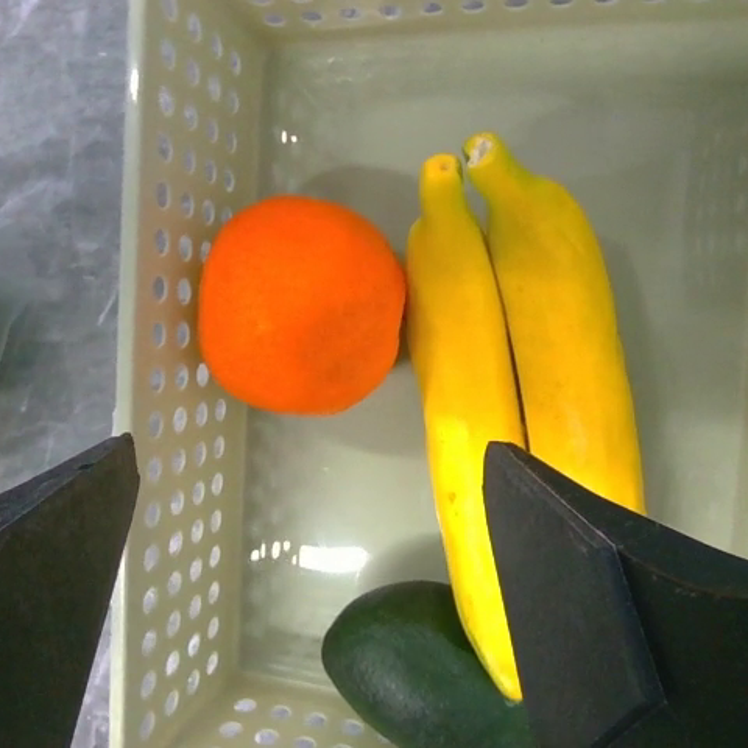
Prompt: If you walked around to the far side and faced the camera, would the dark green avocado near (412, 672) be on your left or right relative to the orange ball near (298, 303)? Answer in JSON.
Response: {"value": "left"}

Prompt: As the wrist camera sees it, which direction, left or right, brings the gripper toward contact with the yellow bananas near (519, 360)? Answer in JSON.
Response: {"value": "right"}

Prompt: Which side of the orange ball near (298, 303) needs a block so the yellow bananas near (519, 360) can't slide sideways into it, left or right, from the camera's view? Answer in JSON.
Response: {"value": "right"}

